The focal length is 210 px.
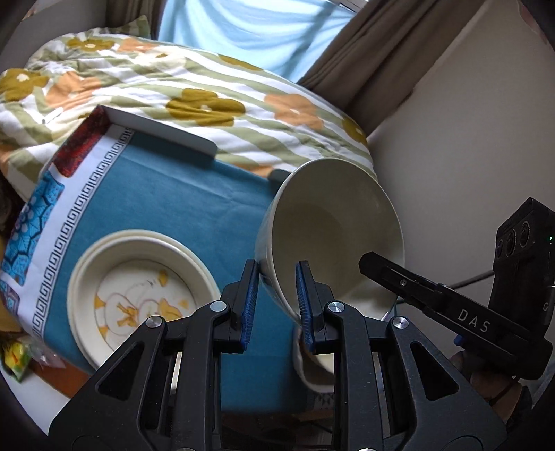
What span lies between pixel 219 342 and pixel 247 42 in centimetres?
149.4

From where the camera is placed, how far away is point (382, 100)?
1.062 m

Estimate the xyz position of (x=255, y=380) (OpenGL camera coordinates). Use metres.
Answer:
(-0.029, -0.219, -0.215)

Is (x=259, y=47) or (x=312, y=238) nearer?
(x=312, y=238)

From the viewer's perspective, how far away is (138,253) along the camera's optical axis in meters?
0.207

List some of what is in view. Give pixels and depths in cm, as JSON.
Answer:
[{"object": "teal patterned cloth", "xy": [181, 194], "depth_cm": 30.2}, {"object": "plain cream ceramic bowl", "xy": [333, 239], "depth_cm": 15.7}]

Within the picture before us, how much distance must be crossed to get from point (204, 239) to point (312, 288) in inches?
9.04

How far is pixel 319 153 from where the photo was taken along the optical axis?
32.51 inches

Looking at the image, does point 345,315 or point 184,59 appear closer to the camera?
point 345,315

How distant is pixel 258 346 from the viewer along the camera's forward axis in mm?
243

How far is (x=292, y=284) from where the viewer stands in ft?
0.464

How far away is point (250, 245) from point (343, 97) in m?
1.225

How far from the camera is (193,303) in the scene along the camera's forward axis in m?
0.219

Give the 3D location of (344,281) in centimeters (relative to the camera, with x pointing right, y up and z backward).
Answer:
(5.2, -5.4, -15.5)

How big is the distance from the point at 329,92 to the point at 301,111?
1.338 ft

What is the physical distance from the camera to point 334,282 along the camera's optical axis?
0.156 m

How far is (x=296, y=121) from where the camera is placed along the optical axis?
0.847 meters
